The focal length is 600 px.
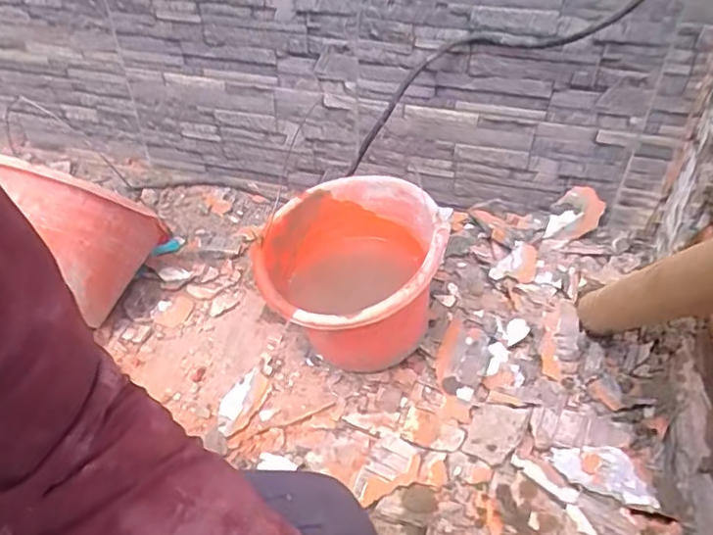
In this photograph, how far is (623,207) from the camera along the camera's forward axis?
88.7 cm

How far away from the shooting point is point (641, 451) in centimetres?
70.0

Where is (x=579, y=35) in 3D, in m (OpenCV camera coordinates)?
(0.266, -0.277, 0.718)

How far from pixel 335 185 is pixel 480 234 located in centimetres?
24.2

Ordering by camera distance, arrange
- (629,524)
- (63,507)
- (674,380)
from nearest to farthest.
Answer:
(63,507) → (629,524) → (674,380)

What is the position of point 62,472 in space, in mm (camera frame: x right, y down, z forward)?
(-150, 105, 307)

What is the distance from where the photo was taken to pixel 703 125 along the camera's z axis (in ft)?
2.453

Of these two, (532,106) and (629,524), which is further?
(532,106)

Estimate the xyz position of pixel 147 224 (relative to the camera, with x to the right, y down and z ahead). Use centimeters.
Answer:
(-26.9, -5.5, 77.3)

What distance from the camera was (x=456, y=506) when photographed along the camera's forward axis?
25.59 inches

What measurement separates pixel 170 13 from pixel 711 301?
806 millimetres

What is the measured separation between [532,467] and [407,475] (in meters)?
0.137

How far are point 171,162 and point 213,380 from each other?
0.484 meters

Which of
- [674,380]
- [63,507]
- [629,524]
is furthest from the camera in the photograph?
[674,380]

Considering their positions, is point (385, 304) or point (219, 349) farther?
point (219, 349)

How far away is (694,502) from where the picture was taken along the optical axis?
597 millimetres

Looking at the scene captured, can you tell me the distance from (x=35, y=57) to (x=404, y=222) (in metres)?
0.711

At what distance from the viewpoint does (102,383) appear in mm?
315

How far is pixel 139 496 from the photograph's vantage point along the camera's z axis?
311 mm

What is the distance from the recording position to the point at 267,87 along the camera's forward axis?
92.3 centimetres

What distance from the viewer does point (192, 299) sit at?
2.858ft

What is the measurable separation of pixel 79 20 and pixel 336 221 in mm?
536

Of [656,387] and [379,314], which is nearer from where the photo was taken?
[379,314]
